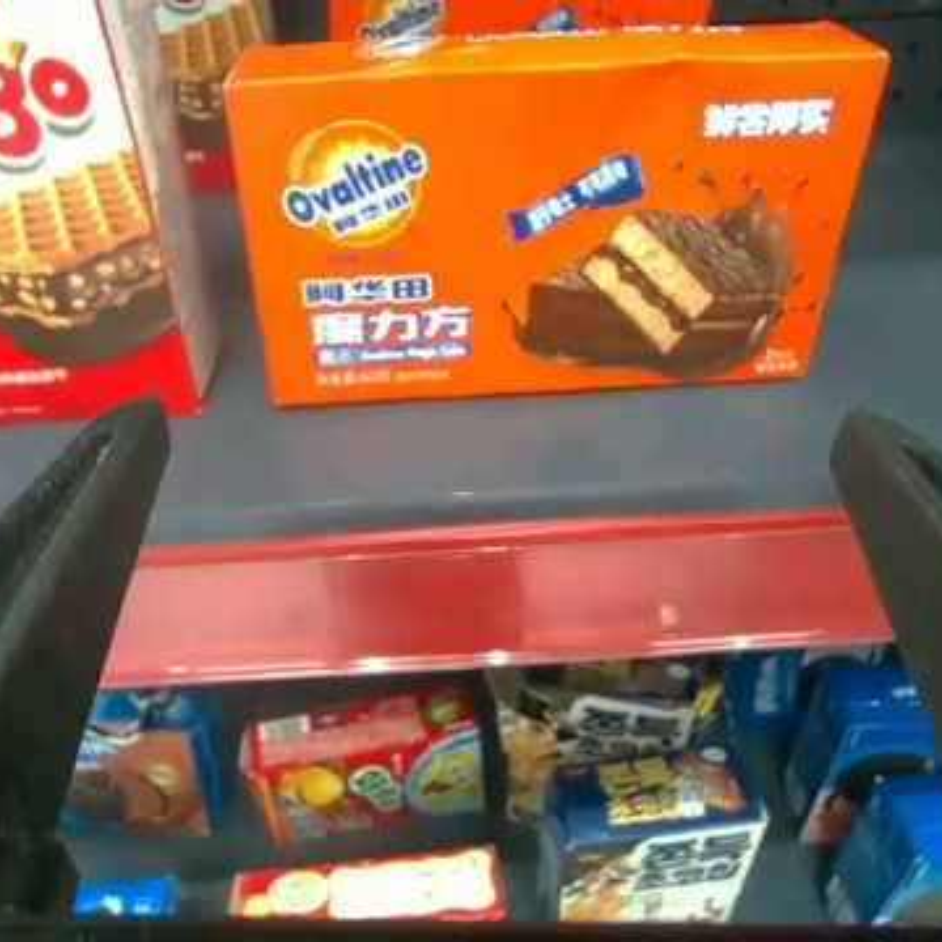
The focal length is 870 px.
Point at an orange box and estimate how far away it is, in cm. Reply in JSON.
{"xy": [569, 236], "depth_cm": 23.1}
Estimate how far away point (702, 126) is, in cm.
21.5
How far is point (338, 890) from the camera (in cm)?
44.8
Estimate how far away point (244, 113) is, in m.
0.206
